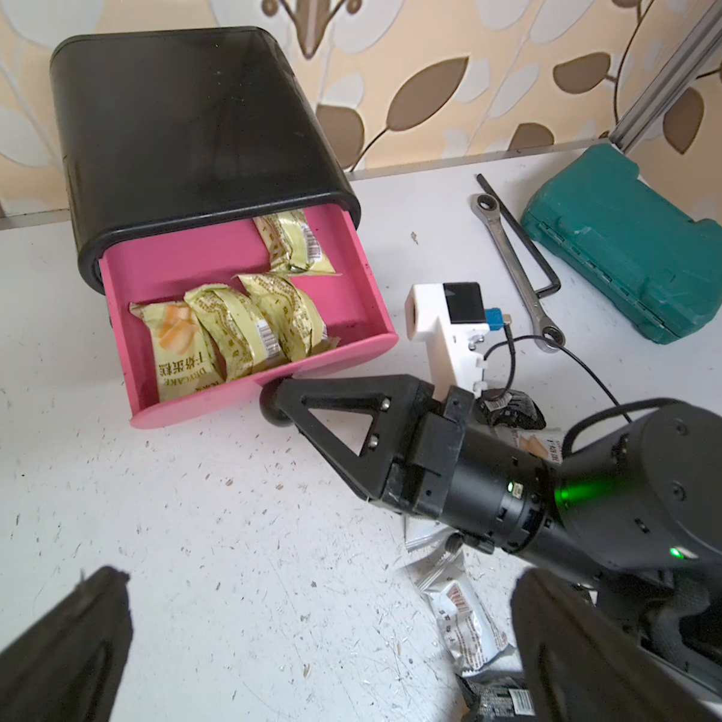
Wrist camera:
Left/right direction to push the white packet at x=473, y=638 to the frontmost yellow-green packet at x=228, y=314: left.
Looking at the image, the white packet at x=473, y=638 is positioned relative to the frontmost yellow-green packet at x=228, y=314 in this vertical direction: down.
